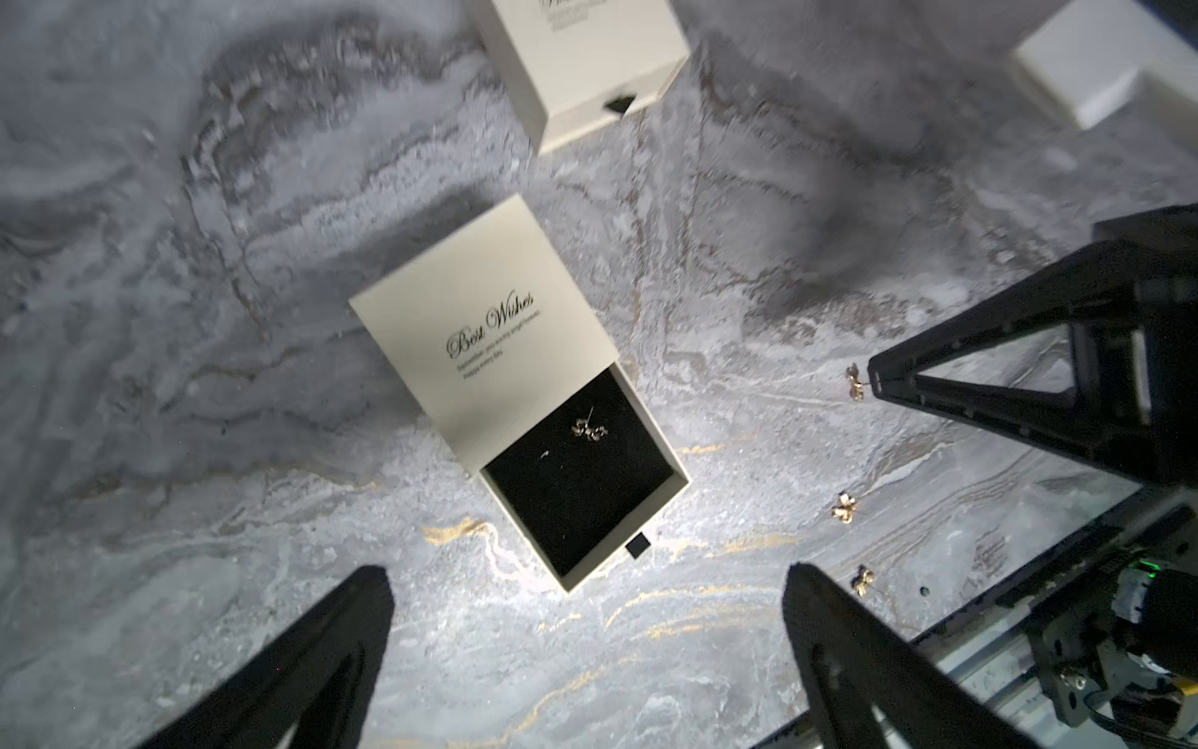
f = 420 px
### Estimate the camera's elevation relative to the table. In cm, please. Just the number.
21.0

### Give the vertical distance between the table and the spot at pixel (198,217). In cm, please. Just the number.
0.0

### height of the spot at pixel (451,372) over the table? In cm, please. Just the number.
3.6

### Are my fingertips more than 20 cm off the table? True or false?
False.

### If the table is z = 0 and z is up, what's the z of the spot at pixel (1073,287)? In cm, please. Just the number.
11.3

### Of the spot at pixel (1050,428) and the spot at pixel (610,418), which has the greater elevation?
spot at pixel (1050,428)

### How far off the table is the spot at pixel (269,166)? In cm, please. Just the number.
0.0

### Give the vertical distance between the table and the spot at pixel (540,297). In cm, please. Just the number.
3.6

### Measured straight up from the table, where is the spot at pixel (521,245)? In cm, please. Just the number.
3.6

